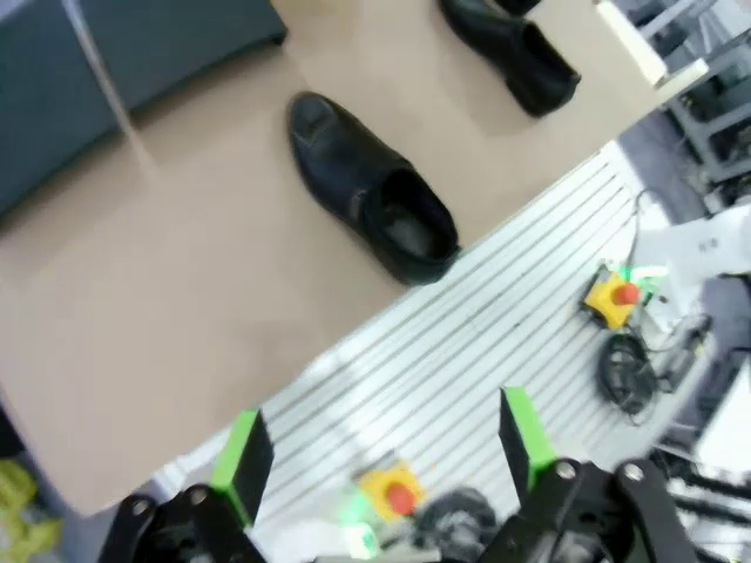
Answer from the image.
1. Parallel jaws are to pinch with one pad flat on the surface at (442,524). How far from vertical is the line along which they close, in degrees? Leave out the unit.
14
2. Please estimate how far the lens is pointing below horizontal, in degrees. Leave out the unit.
74
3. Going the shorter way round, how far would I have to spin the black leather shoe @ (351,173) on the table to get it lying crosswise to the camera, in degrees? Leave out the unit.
53
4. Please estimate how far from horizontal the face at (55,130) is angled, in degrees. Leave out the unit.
11
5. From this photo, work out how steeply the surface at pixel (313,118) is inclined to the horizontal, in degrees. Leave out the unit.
15
